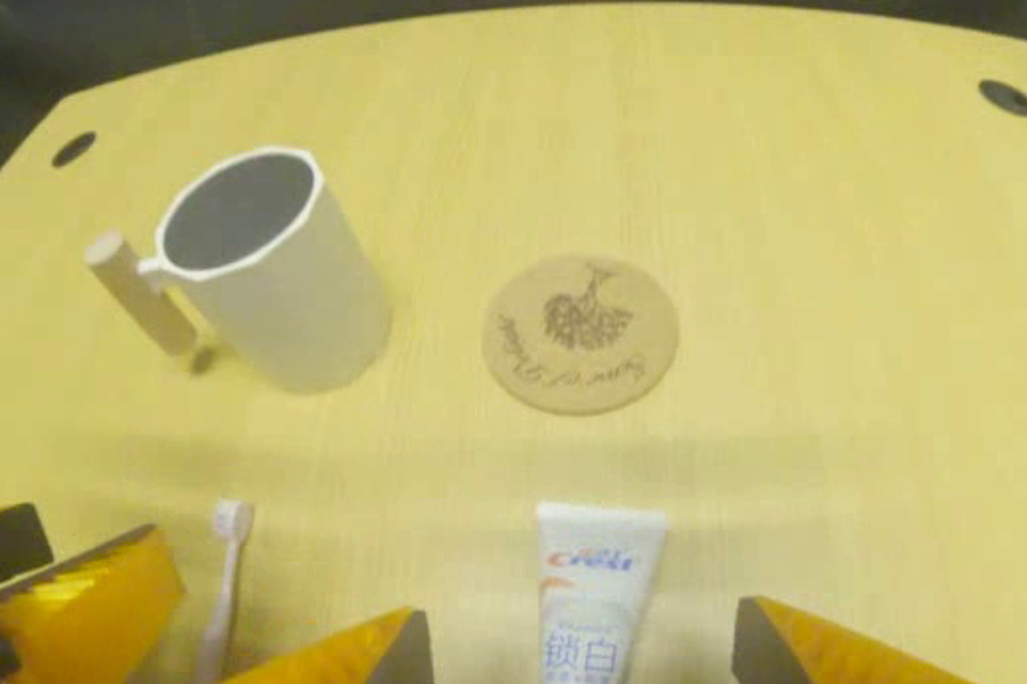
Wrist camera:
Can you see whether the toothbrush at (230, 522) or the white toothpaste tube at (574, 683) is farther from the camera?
the toothbrush

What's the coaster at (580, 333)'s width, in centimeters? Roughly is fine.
~9 centimeters

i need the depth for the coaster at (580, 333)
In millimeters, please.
~293 millimeters

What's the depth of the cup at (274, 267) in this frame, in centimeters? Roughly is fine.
~21 centimeters

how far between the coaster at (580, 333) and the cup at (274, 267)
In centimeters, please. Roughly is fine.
~14 centimeters

